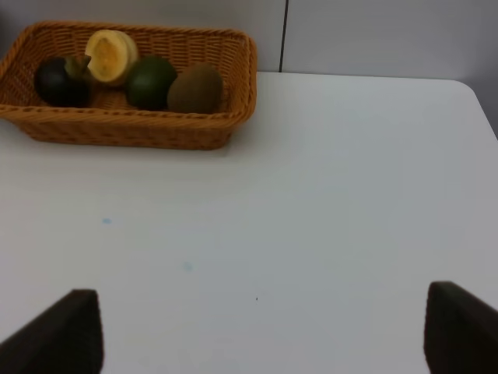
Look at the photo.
Please say if the tan basket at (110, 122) is on the left or right of the tool. I'm going with left.
What is the remaining forward travel for the fingers to reach the tan basket, in metres? About 0.372 meters along the axis.
